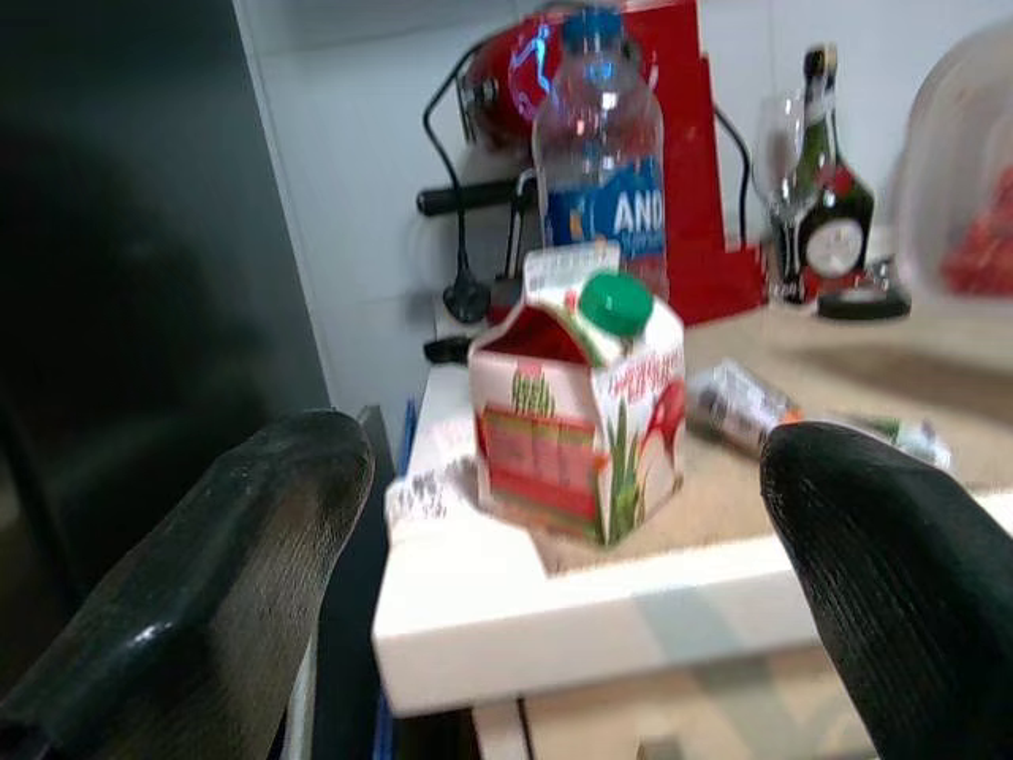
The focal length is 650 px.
whats closer to the camera the carton or the dark bottle The carton.
For a two-finger grasp, how wide is the carton? (Unit: meters) 0.085m.
How much distance lies between the carton at (578, 402) and the dark bottle at (834, 225), point to point? (Unit: meters) 0.549m.
